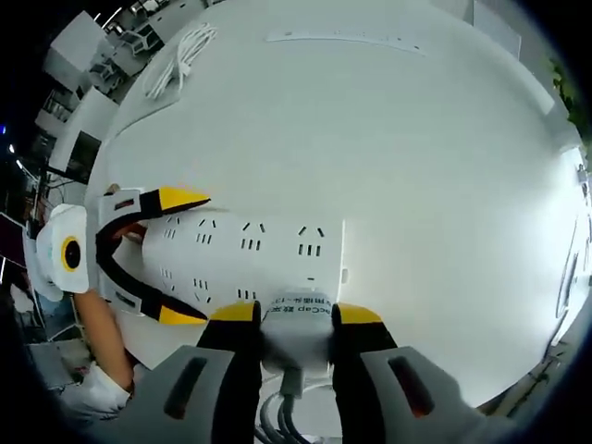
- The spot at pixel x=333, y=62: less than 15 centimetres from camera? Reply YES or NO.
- NO
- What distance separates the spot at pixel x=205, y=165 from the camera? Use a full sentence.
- From where the picture was taken, the spot at pixel x=205, y=165 is about 20.6 centimetres away.
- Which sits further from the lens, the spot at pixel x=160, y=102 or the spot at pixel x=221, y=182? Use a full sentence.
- In terms of distance to the camera, between the spot at pixel x=221, y=182 and the spot at pixel x=160, y=102 the larger belongs to the spot at pixel x=160, y=102.
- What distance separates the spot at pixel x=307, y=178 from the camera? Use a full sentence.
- The spot at pixel x=307, y=178 is at a depth of 18.4 centimetres.
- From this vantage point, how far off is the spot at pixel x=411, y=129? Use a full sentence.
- The distance from the camera to the spot at pixel x=411, y=129 is 17.4 centimetres.
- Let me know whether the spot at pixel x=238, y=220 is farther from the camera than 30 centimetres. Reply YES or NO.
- NO
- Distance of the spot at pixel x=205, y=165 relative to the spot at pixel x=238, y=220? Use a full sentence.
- Going straight from the spot at pixel x=238, y=220 to the spot at pixel x=205, y=165 covers 10.0 centimetres.
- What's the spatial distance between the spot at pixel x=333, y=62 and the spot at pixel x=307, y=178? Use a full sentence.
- A straight line from the spot at pixel x=333, y=62 to the spot at pixel x=307, y=178 would be 18.8 centimetres long.
